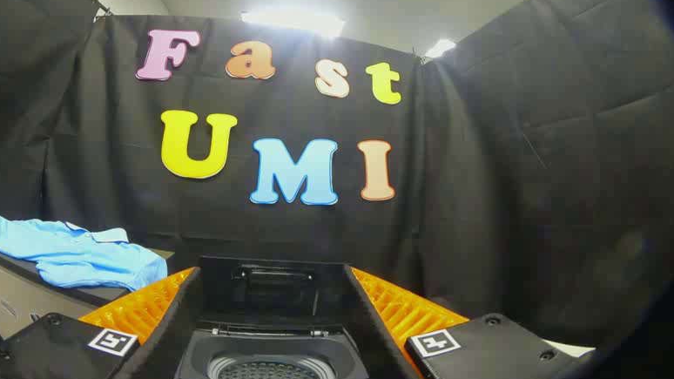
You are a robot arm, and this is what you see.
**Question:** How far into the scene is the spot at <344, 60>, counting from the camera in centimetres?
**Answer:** 127.5

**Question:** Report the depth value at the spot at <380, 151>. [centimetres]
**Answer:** 124.5

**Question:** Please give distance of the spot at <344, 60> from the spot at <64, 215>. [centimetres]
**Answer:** 148.8

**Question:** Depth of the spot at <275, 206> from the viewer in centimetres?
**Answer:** 108.3

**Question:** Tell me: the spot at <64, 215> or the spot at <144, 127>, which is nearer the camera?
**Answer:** spot at <64, 215>

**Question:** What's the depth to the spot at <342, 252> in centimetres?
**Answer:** 114.2

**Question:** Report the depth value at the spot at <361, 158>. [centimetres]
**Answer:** 121.3

